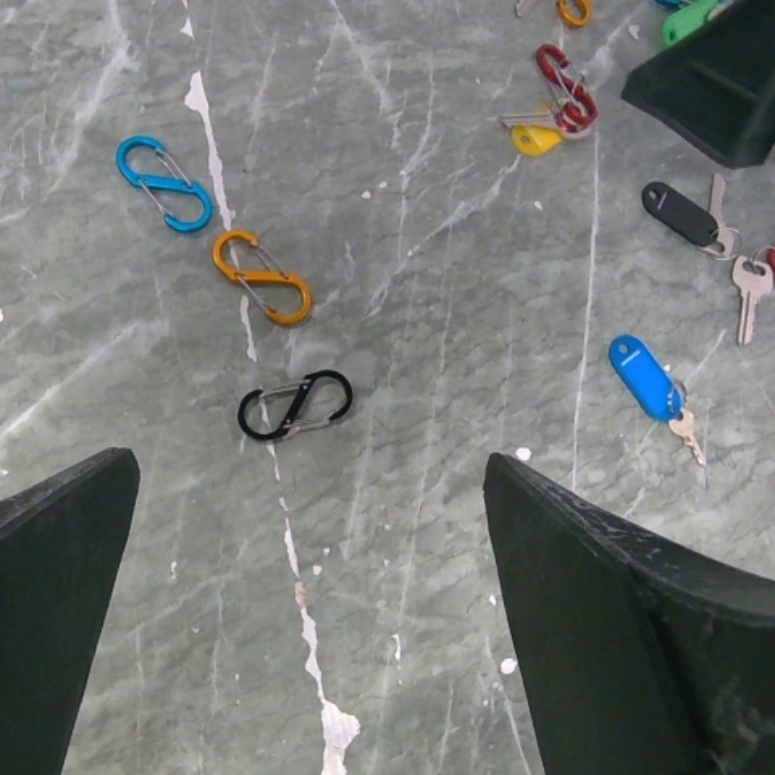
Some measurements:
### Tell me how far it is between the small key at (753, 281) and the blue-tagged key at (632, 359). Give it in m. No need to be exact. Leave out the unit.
0.10

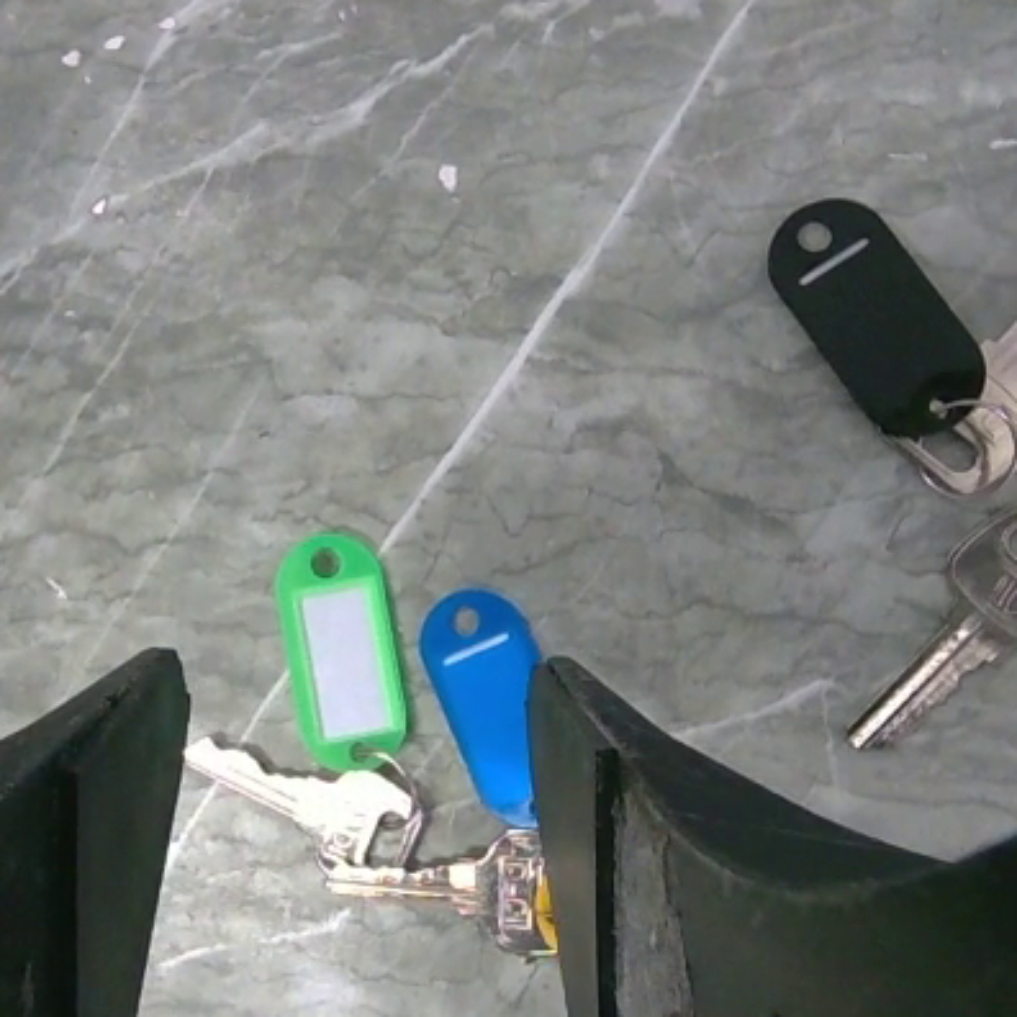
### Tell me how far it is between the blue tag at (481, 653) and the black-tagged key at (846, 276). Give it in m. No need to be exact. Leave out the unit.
0.10

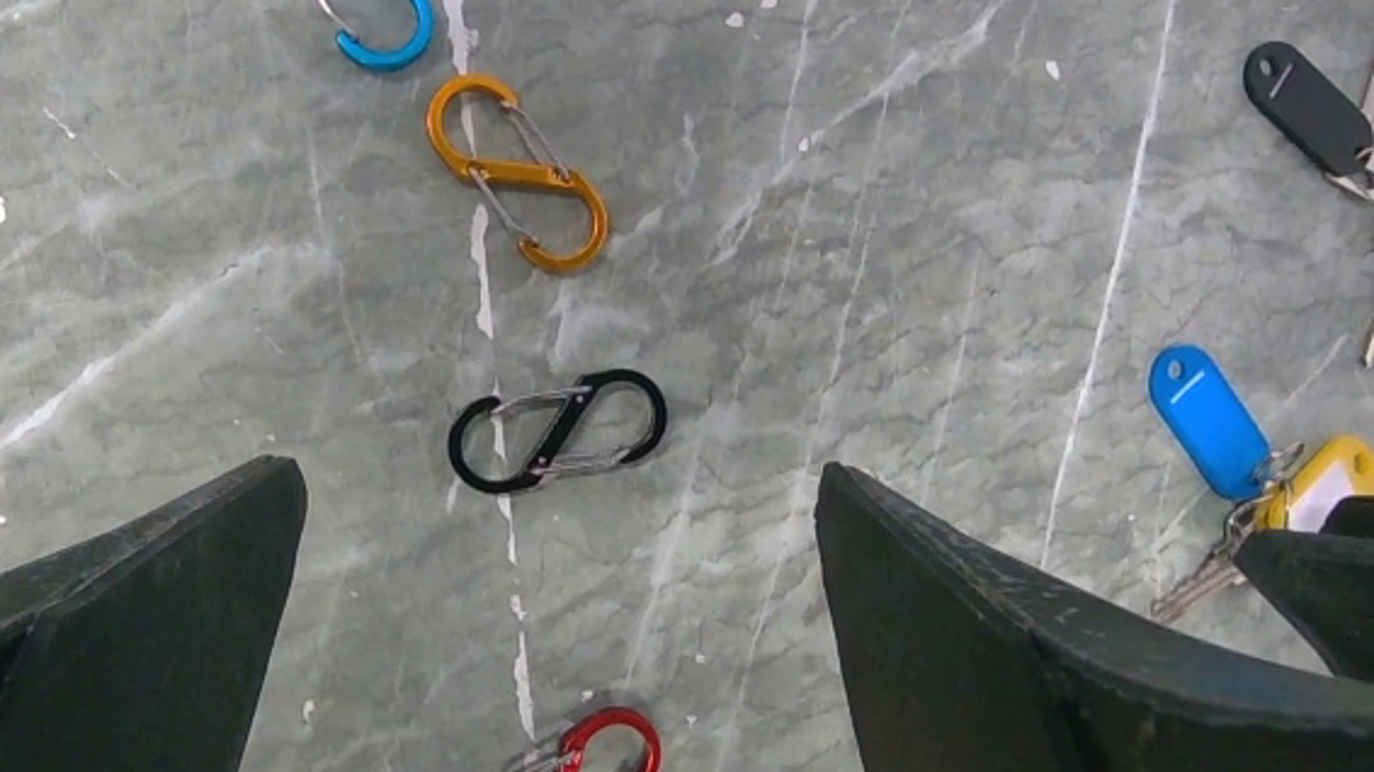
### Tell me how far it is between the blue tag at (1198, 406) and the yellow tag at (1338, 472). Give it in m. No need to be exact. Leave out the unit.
0.05

